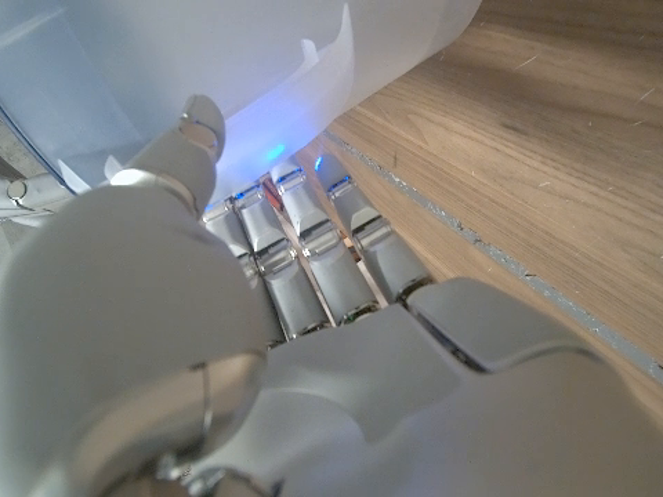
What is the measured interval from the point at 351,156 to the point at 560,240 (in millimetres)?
312

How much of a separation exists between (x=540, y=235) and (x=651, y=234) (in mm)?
75

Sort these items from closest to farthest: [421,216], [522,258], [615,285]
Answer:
1. [615,285]
2. [522,258]
3. [421,216]

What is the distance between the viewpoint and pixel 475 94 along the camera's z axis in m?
0.276

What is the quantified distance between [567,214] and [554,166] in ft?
0.131

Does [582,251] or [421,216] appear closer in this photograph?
[582,251]

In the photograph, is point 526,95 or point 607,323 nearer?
point 526,95

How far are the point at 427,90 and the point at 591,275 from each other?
0.207 metres

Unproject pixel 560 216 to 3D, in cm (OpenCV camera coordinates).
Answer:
(18.6, -2.4, 27.2)

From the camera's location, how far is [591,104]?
0.702 feet

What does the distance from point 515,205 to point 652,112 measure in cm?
11.5

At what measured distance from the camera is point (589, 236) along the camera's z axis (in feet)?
0.857

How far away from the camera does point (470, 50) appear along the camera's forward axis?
0.259 metres

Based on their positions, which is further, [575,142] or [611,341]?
[611,341]

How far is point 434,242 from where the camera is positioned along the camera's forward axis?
1.467 feet

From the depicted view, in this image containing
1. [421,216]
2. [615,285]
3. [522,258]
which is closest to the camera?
[615,285]

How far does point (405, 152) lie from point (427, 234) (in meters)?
0.114

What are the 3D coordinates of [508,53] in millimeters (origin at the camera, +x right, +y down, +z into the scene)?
(126, -129, 238)

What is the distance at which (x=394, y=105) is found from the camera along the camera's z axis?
0.367 meters

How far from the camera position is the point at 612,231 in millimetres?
245

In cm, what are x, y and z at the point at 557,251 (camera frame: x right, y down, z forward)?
(19.8, 0.3, 29.2)

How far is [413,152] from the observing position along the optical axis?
381 millimetres

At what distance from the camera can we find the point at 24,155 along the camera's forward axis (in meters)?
0.751
